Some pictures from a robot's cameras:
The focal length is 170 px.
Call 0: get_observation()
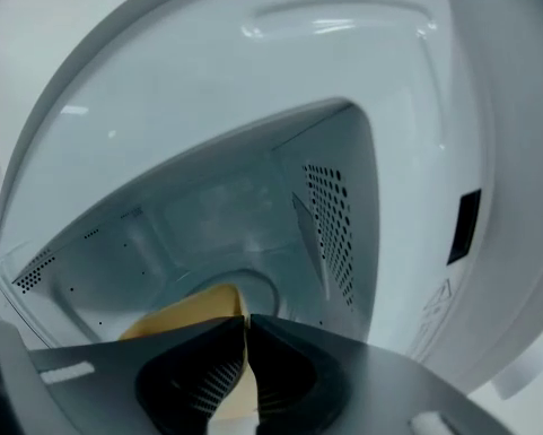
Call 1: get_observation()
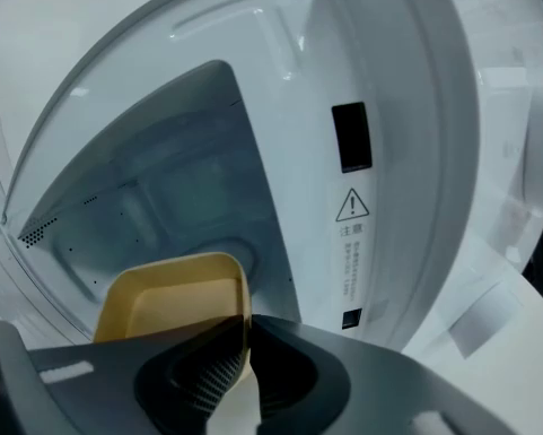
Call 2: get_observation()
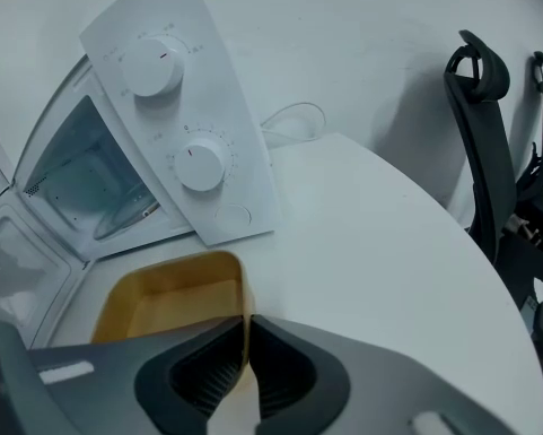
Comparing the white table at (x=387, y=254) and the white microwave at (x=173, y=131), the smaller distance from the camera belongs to the white microwave.
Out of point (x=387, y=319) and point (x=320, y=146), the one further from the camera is point (x=320, y=146).
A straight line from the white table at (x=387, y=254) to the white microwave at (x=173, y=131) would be 22.0 centimetres long.
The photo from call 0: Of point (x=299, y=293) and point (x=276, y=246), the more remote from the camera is point (x=276, y=246).
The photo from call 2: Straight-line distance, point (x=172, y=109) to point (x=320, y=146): 34.5 centimetres.
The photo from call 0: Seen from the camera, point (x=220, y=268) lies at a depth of 29.2 centimetres.
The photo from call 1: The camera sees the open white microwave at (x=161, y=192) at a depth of 30.8 centimetres.
